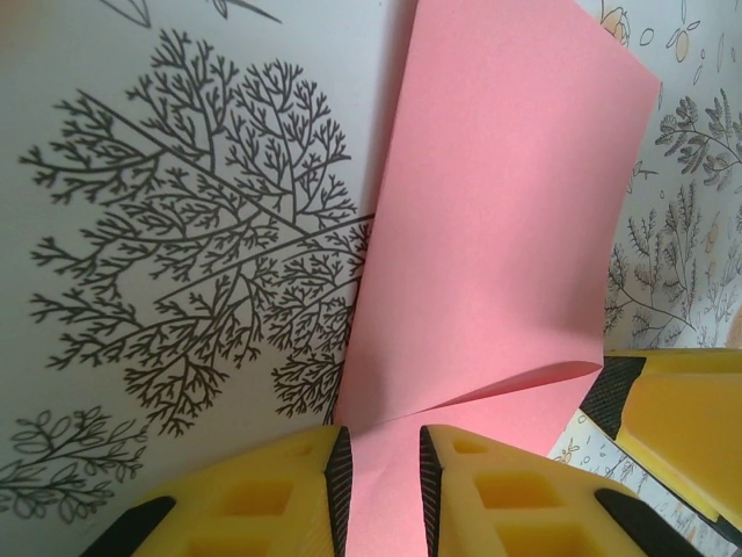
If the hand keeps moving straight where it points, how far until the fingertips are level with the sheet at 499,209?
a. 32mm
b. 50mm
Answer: a. 32mm
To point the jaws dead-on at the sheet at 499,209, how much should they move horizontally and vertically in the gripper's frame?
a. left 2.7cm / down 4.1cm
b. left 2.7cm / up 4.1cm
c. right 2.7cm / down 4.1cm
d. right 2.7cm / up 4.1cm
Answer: d. right 2.7cm / up 4.1cm
